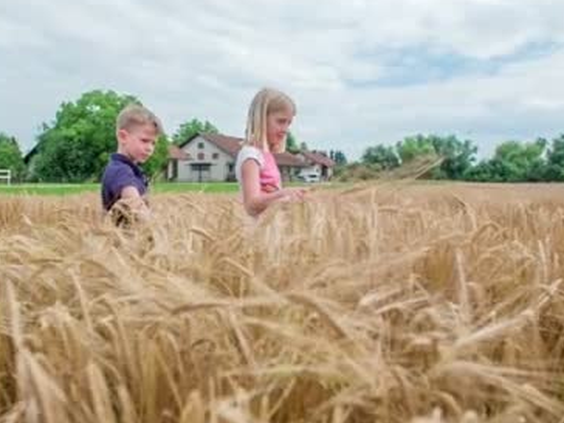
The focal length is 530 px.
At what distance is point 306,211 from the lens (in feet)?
6.00

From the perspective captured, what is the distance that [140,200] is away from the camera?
219 centimetres

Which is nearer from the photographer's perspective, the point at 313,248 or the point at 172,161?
the point at 313,248

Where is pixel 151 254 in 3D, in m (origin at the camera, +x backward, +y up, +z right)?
(-1.22, -0.10, -0.30)

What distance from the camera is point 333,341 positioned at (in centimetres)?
71

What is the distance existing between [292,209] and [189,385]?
3.99 ft

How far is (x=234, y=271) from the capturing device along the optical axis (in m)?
1.12

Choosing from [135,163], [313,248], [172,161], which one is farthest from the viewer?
[172,161]

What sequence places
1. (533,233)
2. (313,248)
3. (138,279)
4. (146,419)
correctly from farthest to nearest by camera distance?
(533,233)
(313,248)
(138,279)
(146,419)

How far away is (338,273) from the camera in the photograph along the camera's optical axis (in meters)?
0.91

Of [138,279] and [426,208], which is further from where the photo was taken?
[426,208]

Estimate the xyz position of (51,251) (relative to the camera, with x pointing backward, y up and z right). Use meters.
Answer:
(-1.30, -0.10, -0.58)

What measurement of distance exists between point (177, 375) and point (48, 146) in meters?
50.5

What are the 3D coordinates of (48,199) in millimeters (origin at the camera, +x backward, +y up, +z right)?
(-6361, 151, -2843)

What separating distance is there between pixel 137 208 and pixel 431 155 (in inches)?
52.5

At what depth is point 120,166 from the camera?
10.7ft

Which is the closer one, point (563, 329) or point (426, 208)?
point (563, 329)

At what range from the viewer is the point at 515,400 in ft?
2.05

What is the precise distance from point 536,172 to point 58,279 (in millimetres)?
26556

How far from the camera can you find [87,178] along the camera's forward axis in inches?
1782

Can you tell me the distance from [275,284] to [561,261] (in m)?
0.93

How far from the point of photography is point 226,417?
1.42ft

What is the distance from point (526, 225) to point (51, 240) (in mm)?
1913
